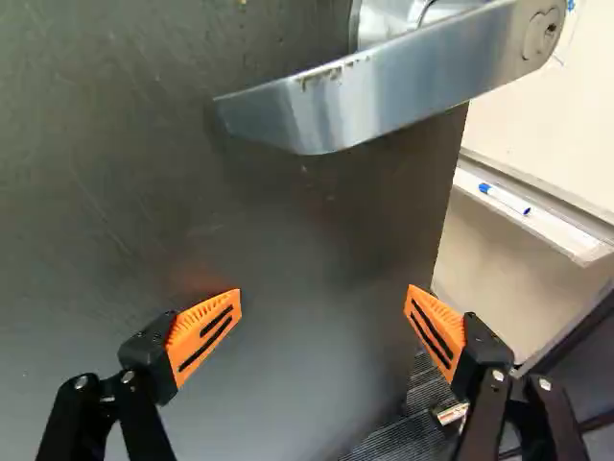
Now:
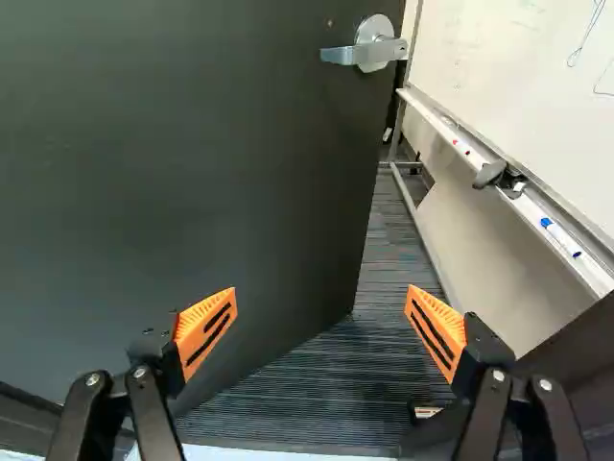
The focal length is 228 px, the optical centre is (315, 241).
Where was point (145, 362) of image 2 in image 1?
on the gripper
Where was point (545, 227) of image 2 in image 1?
[485, 192]
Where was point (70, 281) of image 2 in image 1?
out of view
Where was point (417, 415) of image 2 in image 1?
[441, 421]
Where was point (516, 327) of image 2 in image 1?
[496, 290]
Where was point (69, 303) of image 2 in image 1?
out of view
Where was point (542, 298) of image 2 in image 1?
[508, 255]
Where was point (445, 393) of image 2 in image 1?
hidden
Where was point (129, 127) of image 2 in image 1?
out of view
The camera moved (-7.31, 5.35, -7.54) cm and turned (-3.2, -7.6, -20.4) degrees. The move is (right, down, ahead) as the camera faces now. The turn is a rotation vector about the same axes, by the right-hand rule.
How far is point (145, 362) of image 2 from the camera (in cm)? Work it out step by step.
Match in image 1: it moves with the camera, so can't triangulate
Depth by eye ≈ 10.4 cm
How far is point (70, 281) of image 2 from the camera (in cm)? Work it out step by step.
Match in image 1: out of view, so can't triangulate
Depth by eye ≈ 39.2 cm
